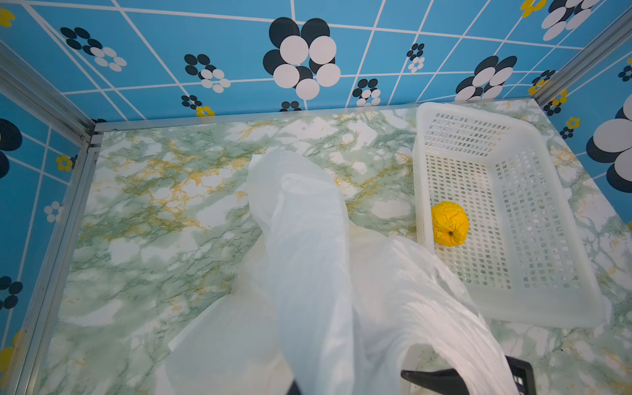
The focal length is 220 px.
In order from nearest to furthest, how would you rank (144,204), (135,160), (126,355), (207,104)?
(126,355), (144,204), (135,160), (207,104)

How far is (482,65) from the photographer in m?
0.55

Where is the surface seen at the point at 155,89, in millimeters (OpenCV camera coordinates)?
(-345, -173, 435)

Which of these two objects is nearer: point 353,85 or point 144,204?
point 144,204

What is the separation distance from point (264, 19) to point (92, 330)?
0.51 metres

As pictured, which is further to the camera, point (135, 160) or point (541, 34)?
point (541, 34)

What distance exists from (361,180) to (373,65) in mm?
241

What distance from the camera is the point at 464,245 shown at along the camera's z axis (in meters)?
0.43

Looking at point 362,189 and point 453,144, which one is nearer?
point 362,189

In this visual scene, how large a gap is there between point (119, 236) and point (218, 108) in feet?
0.96

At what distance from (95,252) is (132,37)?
1.081 ft

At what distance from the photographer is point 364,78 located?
515 mm

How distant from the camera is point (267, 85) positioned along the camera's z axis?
479 millimetres

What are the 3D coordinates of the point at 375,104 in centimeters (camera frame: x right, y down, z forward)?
(12.2, -19.6, 59.0)

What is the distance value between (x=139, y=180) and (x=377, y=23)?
523 mm

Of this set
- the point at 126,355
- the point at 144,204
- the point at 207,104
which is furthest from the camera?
the point at 207,104

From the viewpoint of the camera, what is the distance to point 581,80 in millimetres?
595

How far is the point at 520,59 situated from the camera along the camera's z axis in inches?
21.91

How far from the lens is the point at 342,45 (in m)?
0.44

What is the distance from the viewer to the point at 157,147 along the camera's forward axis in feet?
1.45

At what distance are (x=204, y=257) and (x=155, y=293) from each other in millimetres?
80

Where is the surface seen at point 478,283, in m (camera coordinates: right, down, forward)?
(0.275, 0.175, 0.409)

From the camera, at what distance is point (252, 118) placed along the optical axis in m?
0.51
